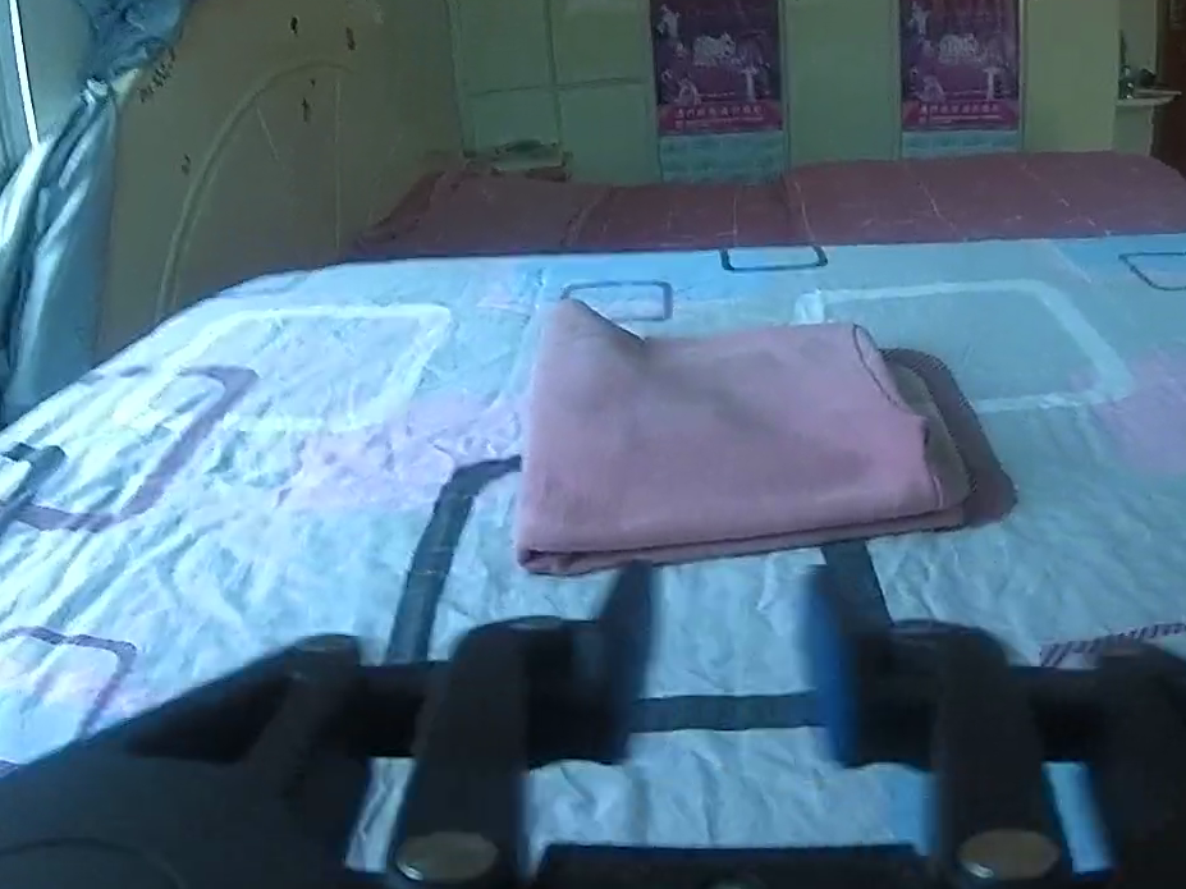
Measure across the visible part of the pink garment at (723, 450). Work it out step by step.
Actual size ≈ 29.9 cm
Endpoints: (524, 434), (1005, 474)
Apparent size = √((1005 - 524)² + (474 - 434)²) = 483 px
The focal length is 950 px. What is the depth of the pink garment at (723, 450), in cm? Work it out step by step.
Distance from the camera = focal length × actual size / apparent size = 950 × 29.9 / 483 = 58.8 cm
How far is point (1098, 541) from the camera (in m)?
0.502
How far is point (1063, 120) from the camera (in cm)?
286.0
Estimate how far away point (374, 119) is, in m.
1.966
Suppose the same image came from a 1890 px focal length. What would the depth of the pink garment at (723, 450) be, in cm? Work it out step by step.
Distance from the camera = focal length × actual size / apparent size = 1890 × 29.9 / 483 = 117.0 cm
